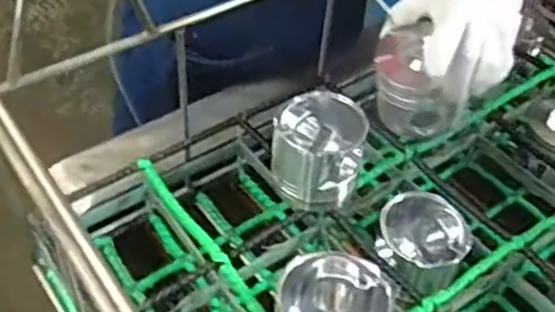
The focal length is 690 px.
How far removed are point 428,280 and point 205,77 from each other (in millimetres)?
400

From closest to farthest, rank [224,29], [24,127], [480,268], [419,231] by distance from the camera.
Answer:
[480,268]
[419,231]
[224,29]
[24,127]

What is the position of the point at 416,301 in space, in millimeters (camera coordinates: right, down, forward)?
(130, 136, 662)

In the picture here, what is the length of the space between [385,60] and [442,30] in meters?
0.097

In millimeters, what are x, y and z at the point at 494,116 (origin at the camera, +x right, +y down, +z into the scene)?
(273, -51, 883)

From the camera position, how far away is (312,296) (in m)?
0.611

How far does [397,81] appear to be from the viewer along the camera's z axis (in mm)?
730

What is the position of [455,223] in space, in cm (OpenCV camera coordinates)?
(18.9, 7.2, 74.8)

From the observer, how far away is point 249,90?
0.925 meters

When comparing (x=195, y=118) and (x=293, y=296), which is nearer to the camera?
(x=293, y=296)

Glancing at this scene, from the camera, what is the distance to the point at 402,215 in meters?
0.786

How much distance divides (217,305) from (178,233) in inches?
4.21

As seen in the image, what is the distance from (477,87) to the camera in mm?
682

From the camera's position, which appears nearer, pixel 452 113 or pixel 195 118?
pixel 452 113

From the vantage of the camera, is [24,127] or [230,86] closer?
[230,86]

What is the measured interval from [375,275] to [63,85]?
59.04 inches

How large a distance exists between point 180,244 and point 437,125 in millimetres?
324

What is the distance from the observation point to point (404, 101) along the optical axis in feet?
2.442

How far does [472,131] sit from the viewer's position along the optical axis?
0.881 m

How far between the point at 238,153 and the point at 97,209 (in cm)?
19.0

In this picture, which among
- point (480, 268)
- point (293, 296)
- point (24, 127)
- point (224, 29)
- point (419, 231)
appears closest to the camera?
point (293, 296)

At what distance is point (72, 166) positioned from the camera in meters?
0.856

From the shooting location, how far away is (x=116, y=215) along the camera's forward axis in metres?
0.825
